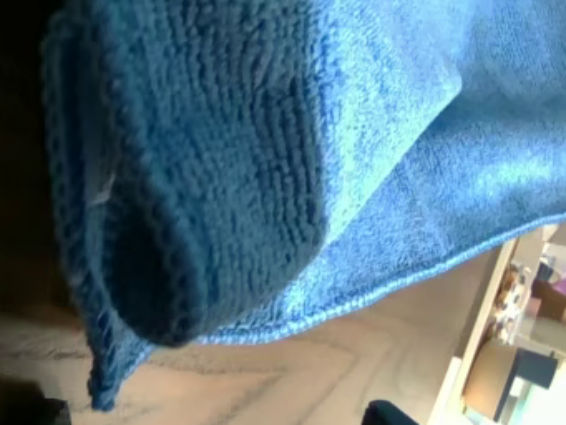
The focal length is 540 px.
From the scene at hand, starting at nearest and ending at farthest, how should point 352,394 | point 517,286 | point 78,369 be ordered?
point 78,369, point 352,394, point 517,286

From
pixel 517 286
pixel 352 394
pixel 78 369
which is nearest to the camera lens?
pixel 78 369

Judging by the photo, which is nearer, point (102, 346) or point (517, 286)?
point (102, 346)

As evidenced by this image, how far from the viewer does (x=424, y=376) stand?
61.1 cm

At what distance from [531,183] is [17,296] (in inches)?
8.05

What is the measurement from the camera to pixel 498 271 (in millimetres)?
1142

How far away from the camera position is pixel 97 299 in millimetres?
78

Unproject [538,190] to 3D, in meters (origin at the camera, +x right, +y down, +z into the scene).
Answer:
(0.100, -0.009, 0.231)

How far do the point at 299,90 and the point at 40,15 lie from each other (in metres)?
0.037

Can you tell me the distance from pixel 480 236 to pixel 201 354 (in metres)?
0.115

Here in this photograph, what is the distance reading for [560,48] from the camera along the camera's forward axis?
0.266m

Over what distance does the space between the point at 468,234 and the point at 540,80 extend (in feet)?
0.324

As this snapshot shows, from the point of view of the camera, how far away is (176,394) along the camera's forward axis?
0.434ft

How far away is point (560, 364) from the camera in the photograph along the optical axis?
169.2 cm

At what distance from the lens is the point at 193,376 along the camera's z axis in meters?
0.138

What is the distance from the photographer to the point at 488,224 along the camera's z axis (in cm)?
20.8

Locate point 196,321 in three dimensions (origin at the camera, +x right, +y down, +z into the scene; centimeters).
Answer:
(-1.1, 1.4, 6.7)

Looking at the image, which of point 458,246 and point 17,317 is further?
point 458,246

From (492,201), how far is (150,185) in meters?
0.175

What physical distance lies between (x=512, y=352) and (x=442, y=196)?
118.1cm

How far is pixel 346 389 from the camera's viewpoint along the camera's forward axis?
298 mm

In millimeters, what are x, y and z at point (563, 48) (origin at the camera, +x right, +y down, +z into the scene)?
(125, -74, 266)
